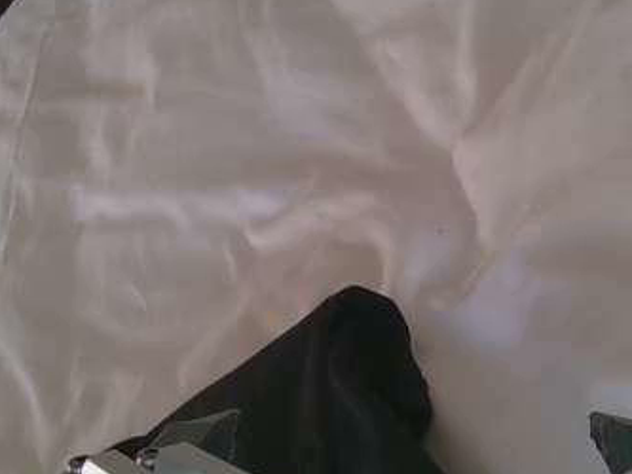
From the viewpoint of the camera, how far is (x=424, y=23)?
1.458ft

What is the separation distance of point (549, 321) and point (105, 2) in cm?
86.0

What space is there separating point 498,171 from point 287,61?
0.822 feet

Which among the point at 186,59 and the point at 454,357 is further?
the point at 186,59

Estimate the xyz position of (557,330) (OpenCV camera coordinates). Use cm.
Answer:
(8.7, 3.4, 26.0)

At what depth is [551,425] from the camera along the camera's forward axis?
9.59 inches

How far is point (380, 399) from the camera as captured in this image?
0.911 ft

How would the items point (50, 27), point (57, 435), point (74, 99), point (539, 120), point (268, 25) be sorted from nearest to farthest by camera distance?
1. point (539, 120)
2. point (57, 435)
3. point (268, 25)
4. point (74, 99)
5. point (50, 27)

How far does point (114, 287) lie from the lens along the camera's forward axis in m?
0.543

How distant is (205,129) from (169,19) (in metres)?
0.236

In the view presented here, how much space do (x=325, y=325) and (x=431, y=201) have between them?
0.093 metres

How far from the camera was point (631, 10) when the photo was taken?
310 millimetres

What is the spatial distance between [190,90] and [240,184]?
0.149 meters

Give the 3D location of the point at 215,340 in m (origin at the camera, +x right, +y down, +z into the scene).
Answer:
(-0.057, 0.060, 0.432)

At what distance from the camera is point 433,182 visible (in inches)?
14.60

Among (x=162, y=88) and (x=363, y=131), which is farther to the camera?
(x=162, y=88)

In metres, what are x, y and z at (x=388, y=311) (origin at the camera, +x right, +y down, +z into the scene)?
(0.031, 0.032, 0.312)

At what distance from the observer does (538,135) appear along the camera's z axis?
32.0 cm

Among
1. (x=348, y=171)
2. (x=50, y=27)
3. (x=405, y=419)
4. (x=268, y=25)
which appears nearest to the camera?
(x=405, y=419)

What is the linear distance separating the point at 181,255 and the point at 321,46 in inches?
6.81

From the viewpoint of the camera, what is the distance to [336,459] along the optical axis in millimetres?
268

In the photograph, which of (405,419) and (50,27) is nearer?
(405,419)

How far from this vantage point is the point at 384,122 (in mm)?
434
